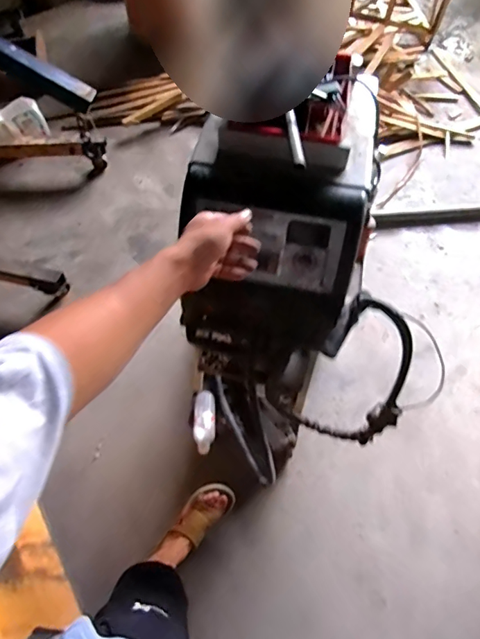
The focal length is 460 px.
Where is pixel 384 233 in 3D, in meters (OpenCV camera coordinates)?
(0.611, -0.365, 1.934)

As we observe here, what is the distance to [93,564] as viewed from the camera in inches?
49.21

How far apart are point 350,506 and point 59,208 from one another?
166.1cm

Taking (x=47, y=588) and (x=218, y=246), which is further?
(x=47, y=588)

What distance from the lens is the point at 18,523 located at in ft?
1.175

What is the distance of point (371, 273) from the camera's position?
1.799 meters

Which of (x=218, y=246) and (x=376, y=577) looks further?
(x=376, y=577)

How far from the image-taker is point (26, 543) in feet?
3.408

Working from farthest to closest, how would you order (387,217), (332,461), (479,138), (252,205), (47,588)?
(479,138), (387,217), (332,461), (47,588), (252,205)

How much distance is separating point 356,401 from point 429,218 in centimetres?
91.0

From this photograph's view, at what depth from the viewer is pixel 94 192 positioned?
2.012 meters

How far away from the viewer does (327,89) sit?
816 mm

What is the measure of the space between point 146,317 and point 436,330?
4.824ft

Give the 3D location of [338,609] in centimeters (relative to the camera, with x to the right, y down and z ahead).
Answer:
(26.9, 79.0, 124.5)

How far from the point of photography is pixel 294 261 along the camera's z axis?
0.876m

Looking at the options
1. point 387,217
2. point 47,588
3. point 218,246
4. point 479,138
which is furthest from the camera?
point 479,138

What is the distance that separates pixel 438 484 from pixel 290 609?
58.4cm

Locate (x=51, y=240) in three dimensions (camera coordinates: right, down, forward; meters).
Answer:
(-0.798, -0.334, 1.939)

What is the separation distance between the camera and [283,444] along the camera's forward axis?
1335mm

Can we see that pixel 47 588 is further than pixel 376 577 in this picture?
No

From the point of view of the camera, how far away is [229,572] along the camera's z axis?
1.369m

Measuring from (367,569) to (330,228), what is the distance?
38.92 inches

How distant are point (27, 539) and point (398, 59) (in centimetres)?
269.5
